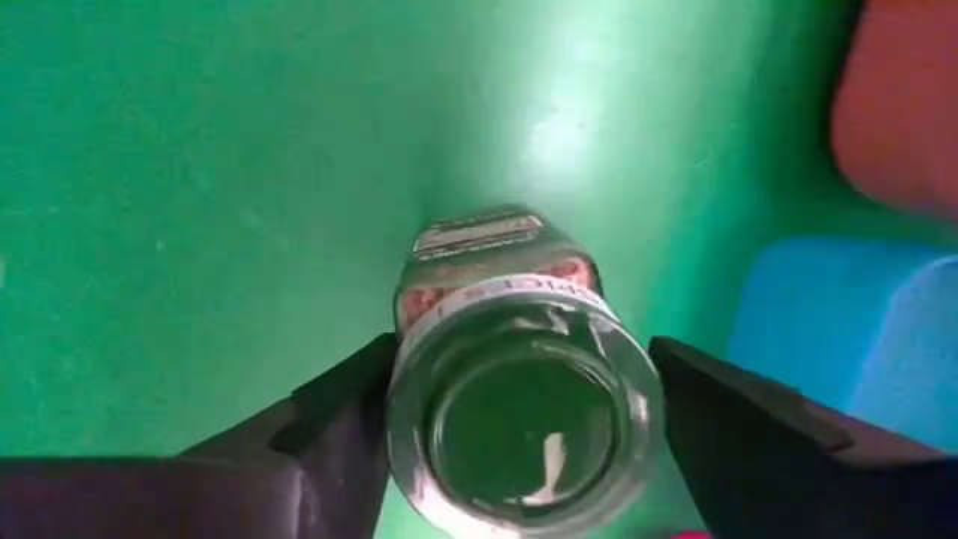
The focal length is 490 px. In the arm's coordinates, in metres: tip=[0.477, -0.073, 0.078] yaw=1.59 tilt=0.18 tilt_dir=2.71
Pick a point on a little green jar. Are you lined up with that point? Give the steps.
Little green jar: pixel (521, 404)
Spot straight below the gripper: (532, 355)
Offset right in the image ≈ -0.007 m
Offset up in the image ≈ 0.004 m
Image right, in the arm's axes = (cos(yaw), sin(yaw)) = (cos(1.59), sin(1.59)) = (-0.019, 1.000)
Image up, in the arm's axes = (-sin(yaw), cos(yaw)) = (-1.000, -0.019)
Move = offset right * image right + offset up * image up = -0.007 * (-0.019, 1.000) + 0.004 * (-1.000, -0.019) = (-0.004, -0.007) m
Target = tip + move = (0.477, -0.073) + (-0.004, -0.007) = (0.473, -0.080) m
Length of the move = sqrt((-0.004)^2 + (-0.007)^2) = 0.008 m
Lined up (within 0.02 m)? 0.008 < 0.02, so yes
